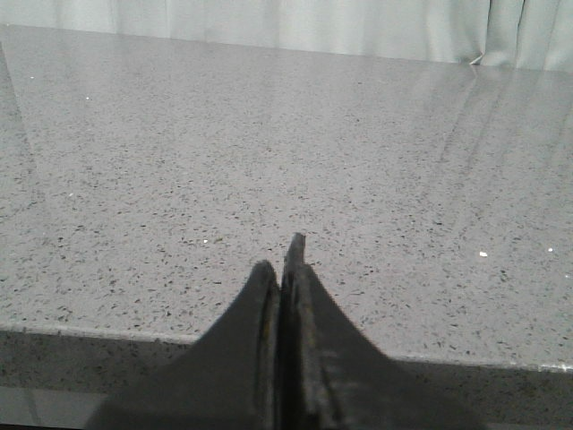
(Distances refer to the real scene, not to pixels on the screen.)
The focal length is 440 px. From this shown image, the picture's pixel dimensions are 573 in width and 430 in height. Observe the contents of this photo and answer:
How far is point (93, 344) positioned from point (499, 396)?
17.5 cm

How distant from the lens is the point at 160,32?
0.743m

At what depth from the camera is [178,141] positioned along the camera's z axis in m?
0.372

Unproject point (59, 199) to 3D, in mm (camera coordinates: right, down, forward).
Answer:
(-142, 3, 275)

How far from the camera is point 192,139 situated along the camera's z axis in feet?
1.233

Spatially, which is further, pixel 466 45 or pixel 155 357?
pixel 466 45

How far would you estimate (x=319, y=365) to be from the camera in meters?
0.071

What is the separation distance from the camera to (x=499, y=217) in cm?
29.7

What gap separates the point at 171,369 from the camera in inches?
2.64

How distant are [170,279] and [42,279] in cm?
5.9

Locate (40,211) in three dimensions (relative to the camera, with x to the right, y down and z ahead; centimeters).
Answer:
(-14.6, 1.0, 26.2)

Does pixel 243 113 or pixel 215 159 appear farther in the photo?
pixel 243 113

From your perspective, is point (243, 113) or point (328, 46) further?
point (328, 46)

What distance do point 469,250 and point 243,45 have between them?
1.956 feet

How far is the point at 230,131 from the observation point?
39.9 cm

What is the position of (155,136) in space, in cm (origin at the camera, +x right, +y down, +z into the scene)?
(-11.3, -5.0, 37.6)

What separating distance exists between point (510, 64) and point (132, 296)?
757 mm

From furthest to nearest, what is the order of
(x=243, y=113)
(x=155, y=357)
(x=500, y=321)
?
(x=243, y=113) → (x=500, y=321) → (x=155, y=357)

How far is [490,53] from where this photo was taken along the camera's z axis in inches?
29.27

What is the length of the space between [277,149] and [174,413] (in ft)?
1.065

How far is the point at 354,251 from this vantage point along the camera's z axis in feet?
0.820

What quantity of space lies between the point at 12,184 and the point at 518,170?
1.246 feet

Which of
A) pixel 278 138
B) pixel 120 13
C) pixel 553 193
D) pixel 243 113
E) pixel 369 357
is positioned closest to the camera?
pixel 369 357
